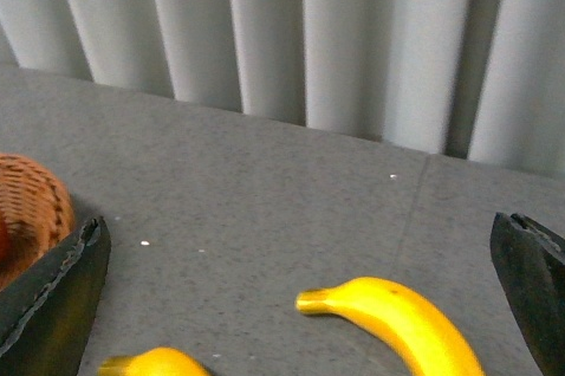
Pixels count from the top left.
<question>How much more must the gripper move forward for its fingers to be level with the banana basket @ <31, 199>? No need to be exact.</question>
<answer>10 in.</answer>
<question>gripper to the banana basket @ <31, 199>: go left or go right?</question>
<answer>Left.</answer>
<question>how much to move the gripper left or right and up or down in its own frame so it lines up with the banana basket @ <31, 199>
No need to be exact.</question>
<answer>8 in to the left; 8 in down.</answer>
